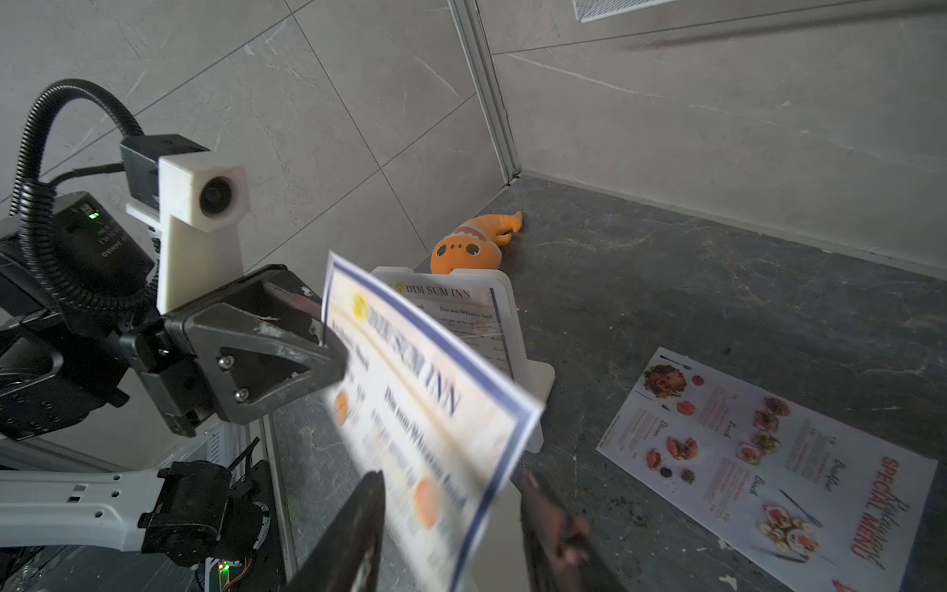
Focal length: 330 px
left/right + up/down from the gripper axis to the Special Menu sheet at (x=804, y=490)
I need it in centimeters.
The gripper should go 28.7 centimeters to the right and 16.8 centimeters down.
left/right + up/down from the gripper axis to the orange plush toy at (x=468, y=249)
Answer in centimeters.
The sideways and vertical offset from the gripper's axis to the orange plush toy at (x=468, y=249) is 1.5 centimeters to the right and 8.5 centimeters down.
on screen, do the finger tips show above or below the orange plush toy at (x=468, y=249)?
In the camera image, the finger tips are below the orange plush toy at (x=468, y=249).
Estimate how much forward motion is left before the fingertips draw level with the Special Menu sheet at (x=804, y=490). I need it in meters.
Approx. 0.119 meters.
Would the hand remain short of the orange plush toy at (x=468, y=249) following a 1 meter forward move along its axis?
no
